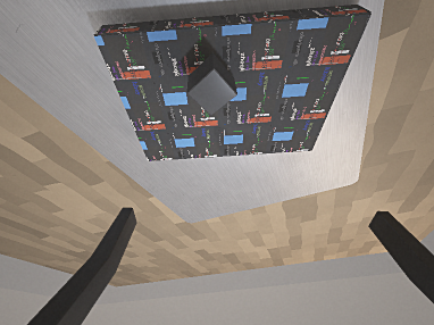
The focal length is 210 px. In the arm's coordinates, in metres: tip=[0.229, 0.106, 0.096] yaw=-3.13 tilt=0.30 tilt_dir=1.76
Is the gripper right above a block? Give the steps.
Block: at (211, 84)
Going straight down, the gripper lands at: (230, 87)
Offset right in the image ≈ -0.015 m
Offset up in the image ≈ 0.003 m
Image right, in the arm's axes = (cos(yaw), sin(yaw)) = (cos(-3.13), sin(-3.13)) = (-1.000, -0.012)
Image up, in the arm's axes = (-sin(yaw), cos(yaw)) = (0.012, -1.000)
Move = offset right × image right + offset up × image up = -0.015 × (-1.000, -0.012) + 0.003 × (0.012, -1.000) = (0.015, -0.003) m
New position = tip + move = (0.229, 0.106) + (0.015, -0.003) = (0.244, 0.103) m
Distance to move = √(0.015² + (-0.003)²) = 0.015 m
Lined up (within 0.02 m)? 0.015 < 0.02, so yes
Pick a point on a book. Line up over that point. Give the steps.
Book: at (263, 66)
Going straight down, the gripper lands at: (230, 87)
Offset right in the image ≈ 0.032 m
Offset up in the image ≈ 0.003 m
Image right, in the arm's axes = (cos(yaw), sin(yaw)) = (cos(-3.13), sin(-3.13)) = (-1.000, -0.012)
Image up, in the arm's axes = (-sin(yaw), cos(yaw)) = (0.012, -1.000)
Move = offset right × image right + offset up × image up = 0.032 × (-1.000, -0.012) + 0.003 × (0.012, -1.000) = (-0.032, -0.003) m
New position = tip + move = (0.229, 0.106) + (-0.032, -0.003) = (0.197, 0.103) m
Distance to move = √((-0.032)² + (-0.003)²) = 0.032 m
Lined up already (within 0.02 m)? 0.032 ≥ 0.02, so no
